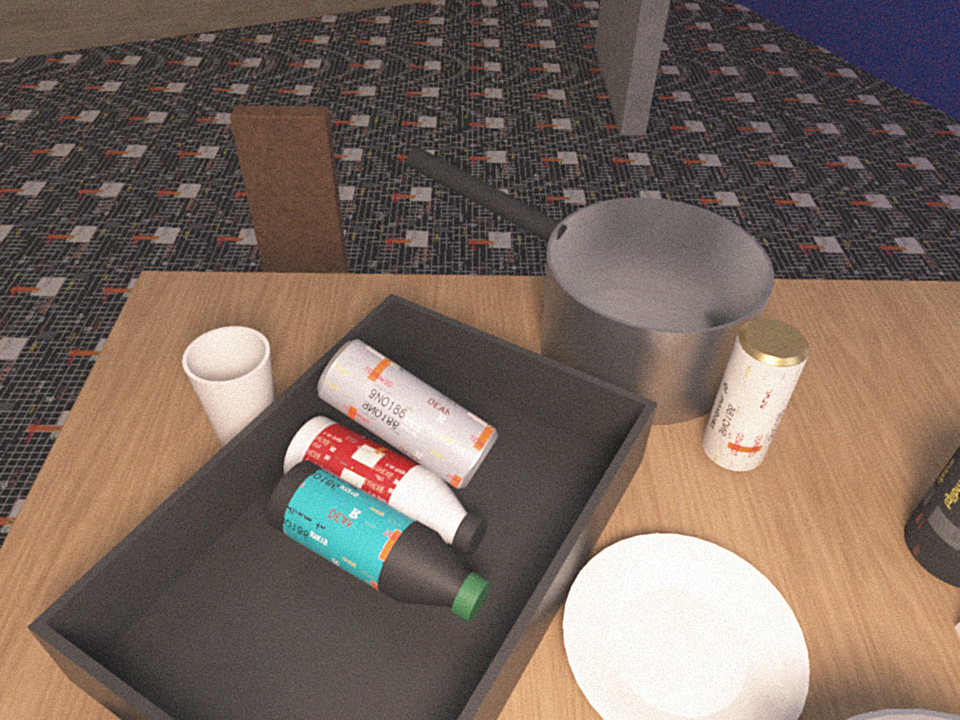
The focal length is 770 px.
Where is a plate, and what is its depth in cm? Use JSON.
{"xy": [683, 635], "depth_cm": 54.7}
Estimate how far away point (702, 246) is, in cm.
76.6
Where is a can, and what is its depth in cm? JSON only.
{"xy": [754, 393], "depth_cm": 59.2}
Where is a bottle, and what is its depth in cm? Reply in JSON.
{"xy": [373, 541], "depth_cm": 51.3}
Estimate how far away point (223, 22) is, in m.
3.381
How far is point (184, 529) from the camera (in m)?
0.556
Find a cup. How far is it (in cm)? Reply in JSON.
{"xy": [227, 364], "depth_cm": 63.8}
